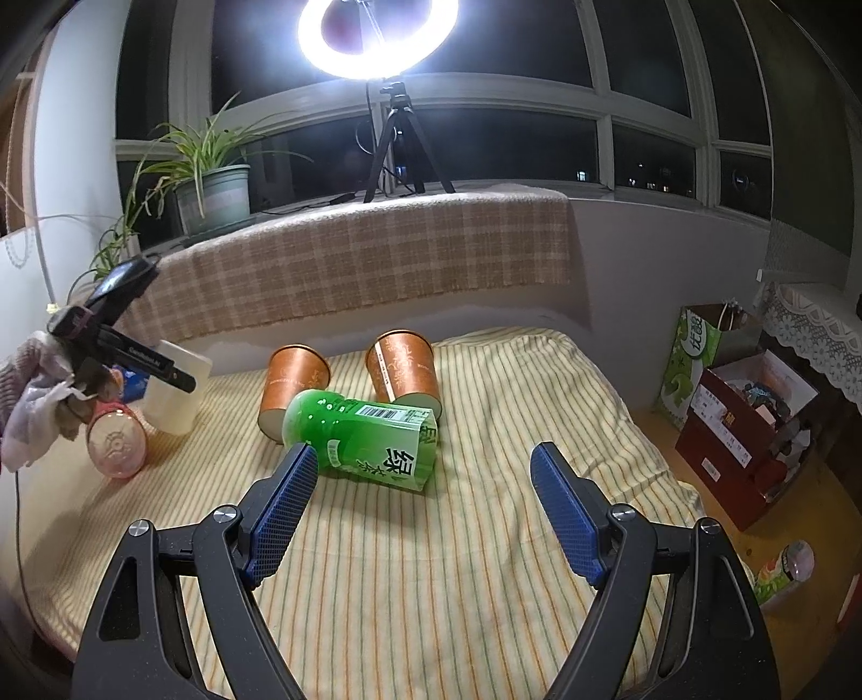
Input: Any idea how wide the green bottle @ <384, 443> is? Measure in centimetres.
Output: 6
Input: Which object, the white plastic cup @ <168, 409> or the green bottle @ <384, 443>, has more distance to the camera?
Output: white plastic cup
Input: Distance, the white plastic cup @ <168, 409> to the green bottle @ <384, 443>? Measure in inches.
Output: 10
